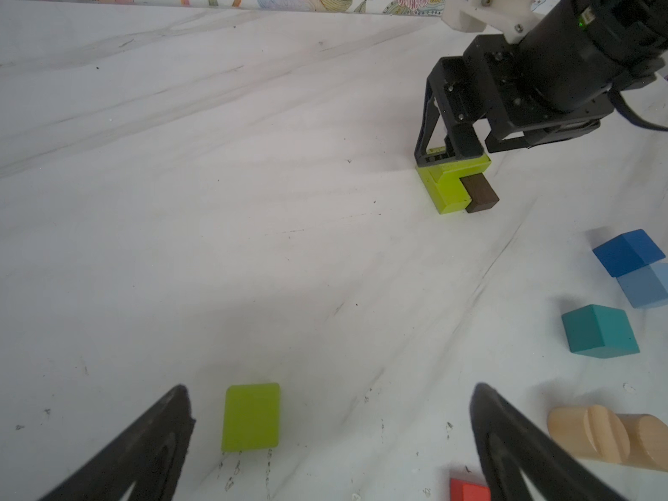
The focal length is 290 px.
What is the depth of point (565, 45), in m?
0.161
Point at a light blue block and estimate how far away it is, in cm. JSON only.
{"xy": [657, 285], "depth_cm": 24.9}
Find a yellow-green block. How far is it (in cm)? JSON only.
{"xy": [252, 402], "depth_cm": 16.2}
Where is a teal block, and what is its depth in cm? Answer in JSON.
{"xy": [598, 326], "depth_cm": 21.8}
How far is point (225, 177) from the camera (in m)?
0.268
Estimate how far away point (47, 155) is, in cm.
25.2
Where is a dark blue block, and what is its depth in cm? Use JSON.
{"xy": [629, 251], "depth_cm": 26.3}
